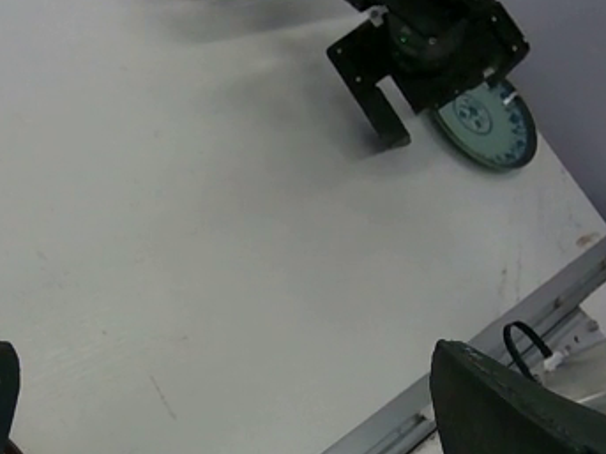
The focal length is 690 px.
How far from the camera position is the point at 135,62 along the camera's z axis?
54.8 cm

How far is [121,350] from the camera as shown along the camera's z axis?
0.427 meters

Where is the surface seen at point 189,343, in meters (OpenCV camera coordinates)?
(-0.076, 0.078, 0.453)

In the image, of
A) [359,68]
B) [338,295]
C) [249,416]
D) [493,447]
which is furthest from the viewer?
[359,68]

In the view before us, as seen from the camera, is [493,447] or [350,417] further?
[350,417]

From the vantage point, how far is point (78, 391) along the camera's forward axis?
0.400m

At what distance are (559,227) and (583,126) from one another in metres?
0.153

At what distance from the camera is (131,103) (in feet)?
1.729

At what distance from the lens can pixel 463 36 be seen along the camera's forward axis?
0.530m

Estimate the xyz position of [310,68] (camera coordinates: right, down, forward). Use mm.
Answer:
(5, -146, 653)

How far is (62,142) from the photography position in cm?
47.9

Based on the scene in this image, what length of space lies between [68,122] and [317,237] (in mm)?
209

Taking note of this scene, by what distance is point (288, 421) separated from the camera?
464mm

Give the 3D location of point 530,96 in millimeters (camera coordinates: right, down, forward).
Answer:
(268, -153, 852)

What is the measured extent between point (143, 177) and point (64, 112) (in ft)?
0.241

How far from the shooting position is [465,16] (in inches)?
19.96

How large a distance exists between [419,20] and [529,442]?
0.432 m

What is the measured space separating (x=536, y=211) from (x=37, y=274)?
510mm

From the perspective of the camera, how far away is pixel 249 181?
1.802ft

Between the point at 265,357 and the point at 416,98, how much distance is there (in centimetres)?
25.0

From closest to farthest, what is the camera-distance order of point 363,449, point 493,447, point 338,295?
point 493,447
point 363,449
point 338,295

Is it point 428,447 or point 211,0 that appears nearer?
point 428,447

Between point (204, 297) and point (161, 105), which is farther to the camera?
point (161, 105)
